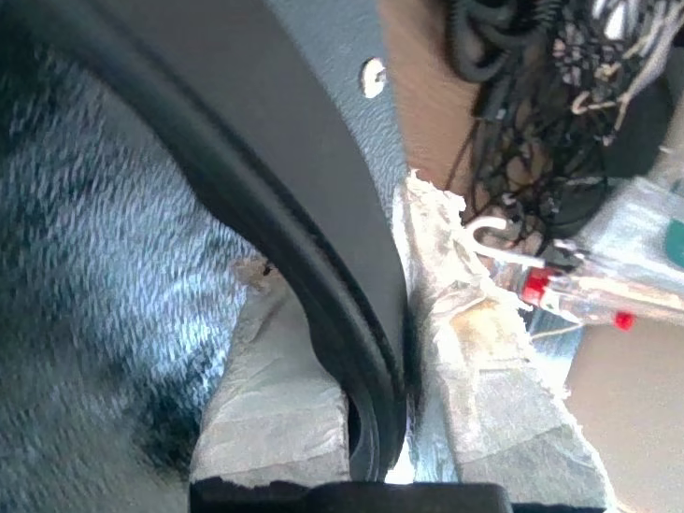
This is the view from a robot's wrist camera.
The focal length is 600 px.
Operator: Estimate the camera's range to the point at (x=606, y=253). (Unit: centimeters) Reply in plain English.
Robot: In this image, the depth of the point at (x=606, y=253) is roughly 78.6 cm.
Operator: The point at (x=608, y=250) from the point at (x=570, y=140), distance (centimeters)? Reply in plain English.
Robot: The 3D distance between the point at (x=608, y=250) and the point at (x=570, y=140) comes to 19.6 cm.
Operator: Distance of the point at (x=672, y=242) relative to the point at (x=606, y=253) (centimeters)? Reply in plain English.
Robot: The point at (x=606, y=253) and the point at (x=672, y=242) are 7.9 cm apart.
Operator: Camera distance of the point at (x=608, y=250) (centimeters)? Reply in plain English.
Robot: From where the picture was taken, the point at (x=608, y=250) is about 78.6 cm away.
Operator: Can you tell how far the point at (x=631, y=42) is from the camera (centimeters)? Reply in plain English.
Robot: Along the camera's viewing axis, the point at (x=631, y=42) is 86.6 cm out.
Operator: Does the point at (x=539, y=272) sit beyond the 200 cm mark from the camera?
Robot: Nope
